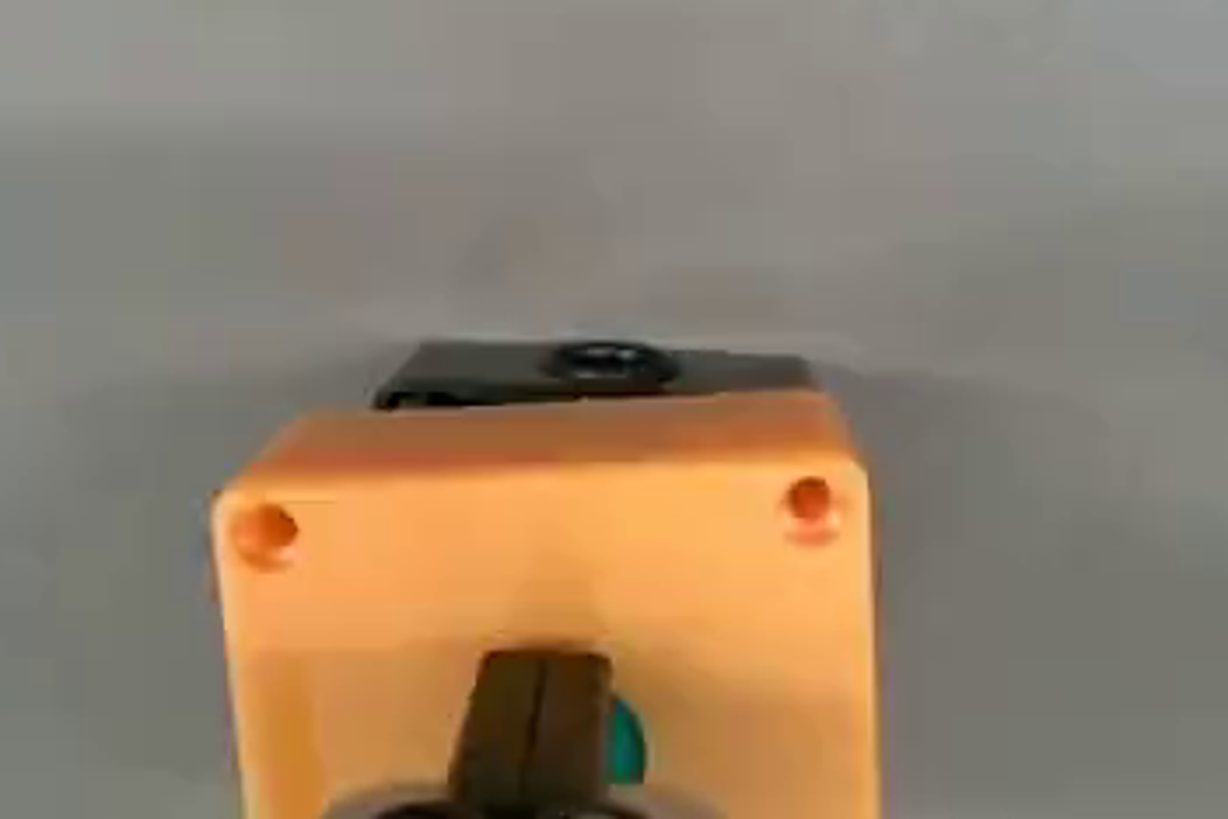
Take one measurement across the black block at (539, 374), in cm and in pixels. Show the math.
Real size ≈ 7.0 cm
Edges: (393, 374), (809, 374)
Size in the image = 809 - 393 = 416 px
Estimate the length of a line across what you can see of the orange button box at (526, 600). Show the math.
Real size ≈ 7.8 cm
Edges: (221, 612), (874, 588)
Size in the image = √((874 - 221)² + (612 - 588)²) = 653 px
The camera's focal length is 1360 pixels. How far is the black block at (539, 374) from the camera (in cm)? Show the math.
Distance from the camera = focal length × real size / size in the image = 1360 × 7.0 / 416 = 22.9 cm
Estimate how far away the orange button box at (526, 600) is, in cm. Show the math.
Distance from the camera = focal length × real size / size in the image = 1360 × 7.8 / 653 = 16.2 cm
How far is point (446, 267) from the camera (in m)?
0.233
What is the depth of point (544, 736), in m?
0.131
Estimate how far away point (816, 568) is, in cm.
16.0
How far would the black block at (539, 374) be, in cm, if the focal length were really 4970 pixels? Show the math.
Distance from the camera = focal length × real size / size in the image = 4970 × 7.0 / 416 = 83.6 cm
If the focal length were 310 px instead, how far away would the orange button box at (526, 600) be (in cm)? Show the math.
Distance from the camera = focal length × real size / size in the image = 310 × 7.8 / 653 = 3.7 cm
